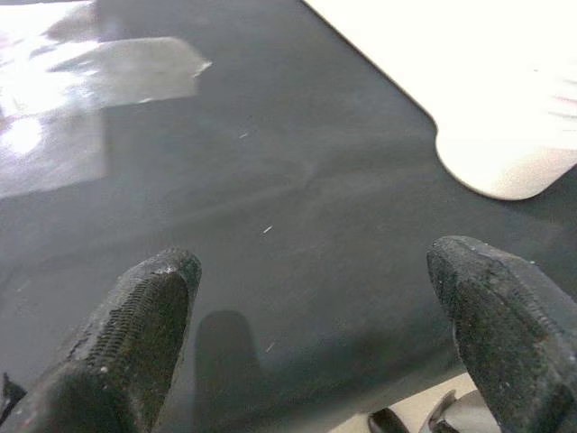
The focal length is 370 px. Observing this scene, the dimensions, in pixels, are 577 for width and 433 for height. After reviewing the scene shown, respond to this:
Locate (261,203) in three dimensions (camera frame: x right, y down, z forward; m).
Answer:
(-0.014, -0.006, 0.173)

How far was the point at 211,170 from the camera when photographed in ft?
0.60

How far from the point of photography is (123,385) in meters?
0.06

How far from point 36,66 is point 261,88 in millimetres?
133

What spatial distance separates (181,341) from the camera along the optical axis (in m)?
0.09

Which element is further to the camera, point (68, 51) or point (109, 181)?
point (68, 51)

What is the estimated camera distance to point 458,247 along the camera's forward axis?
0.292 ft

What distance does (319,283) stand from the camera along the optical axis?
0.15 m

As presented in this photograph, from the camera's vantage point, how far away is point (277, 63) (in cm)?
25.0

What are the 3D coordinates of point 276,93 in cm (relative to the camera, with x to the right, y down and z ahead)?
(-1.0, -7.6, 22.8)

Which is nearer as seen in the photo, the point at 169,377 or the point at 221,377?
the point at 169,377

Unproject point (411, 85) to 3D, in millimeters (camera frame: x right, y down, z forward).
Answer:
(73, -79, 222)

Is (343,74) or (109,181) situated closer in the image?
(109,181)

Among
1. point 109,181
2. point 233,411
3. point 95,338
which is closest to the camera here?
point 95,338

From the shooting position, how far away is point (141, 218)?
0.16 m

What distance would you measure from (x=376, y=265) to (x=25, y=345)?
0.14m

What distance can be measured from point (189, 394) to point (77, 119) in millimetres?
154

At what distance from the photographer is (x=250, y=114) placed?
21.3 centimetres

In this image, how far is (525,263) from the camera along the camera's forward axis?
0.07 meters

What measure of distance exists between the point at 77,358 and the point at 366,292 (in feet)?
0.38

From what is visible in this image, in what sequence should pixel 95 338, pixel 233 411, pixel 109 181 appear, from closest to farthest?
pixel 95 338 → pixel 233 411 → pixel 109 181

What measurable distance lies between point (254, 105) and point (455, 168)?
118 mm

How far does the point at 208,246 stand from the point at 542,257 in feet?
0.51
